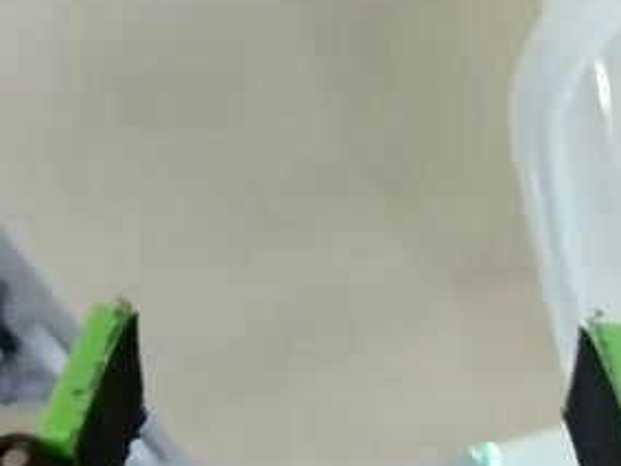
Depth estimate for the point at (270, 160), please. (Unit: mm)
Approximately 263 mm.
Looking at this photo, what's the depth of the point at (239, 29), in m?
The depth is 0.236 m.
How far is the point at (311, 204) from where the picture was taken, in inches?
Around 10.7 in.
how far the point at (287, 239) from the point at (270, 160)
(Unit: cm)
That's roughly 3.3 cm.
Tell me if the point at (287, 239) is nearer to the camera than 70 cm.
Yes.
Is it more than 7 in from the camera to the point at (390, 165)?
Yes.
